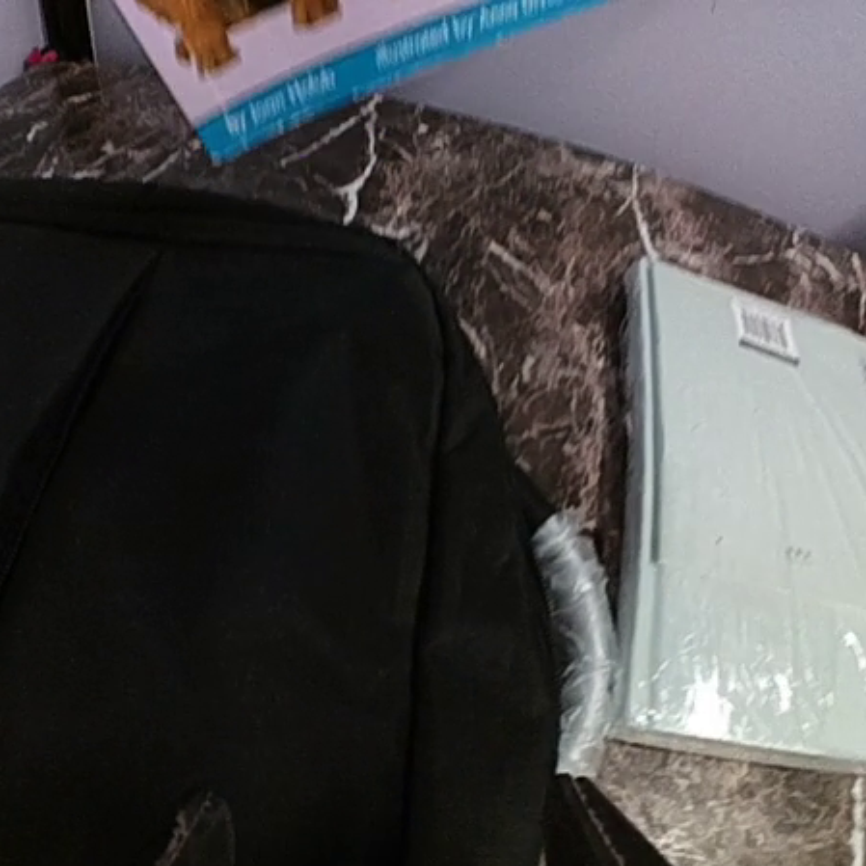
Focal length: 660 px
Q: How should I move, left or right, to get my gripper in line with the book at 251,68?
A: Left.
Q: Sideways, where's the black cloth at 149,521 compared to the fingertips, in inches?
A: 2.3 inches left.
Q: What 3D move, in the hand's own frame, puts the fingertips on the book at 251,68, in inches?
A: 1.3 inches left, 4.6 inches up, 3.9 inches forward.
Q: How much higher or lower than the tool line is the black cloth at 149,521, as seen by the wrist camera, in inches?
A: 0.4 inches up.
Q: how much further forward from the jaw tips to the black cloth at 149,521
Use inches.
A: 2.9 inches.
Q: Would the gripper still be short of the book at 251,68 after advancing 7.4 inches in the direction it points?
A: No.
